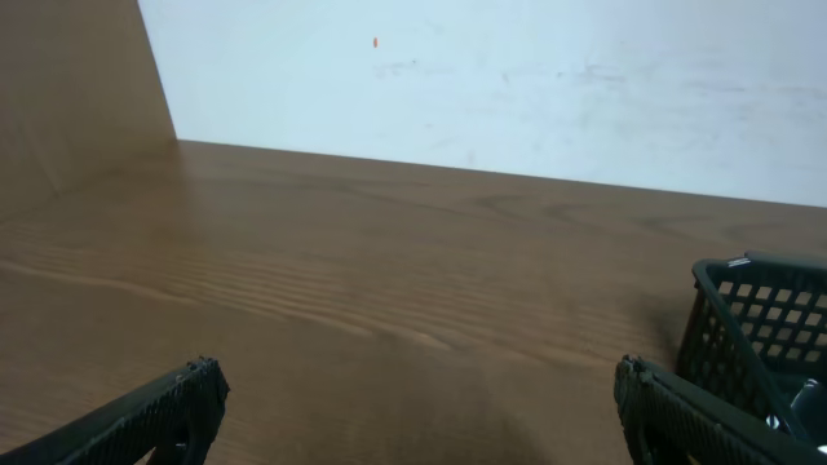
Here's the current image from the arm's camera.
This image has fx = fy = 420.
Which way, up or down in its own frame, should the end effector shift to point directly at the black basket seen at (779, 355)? It's down in the gripper's frame.
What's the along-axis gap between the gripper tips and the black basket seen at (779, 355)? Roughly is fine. The black basket seen at (779, 355): 16 centimetres.
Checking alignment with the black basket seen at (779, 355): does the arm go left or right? Right!
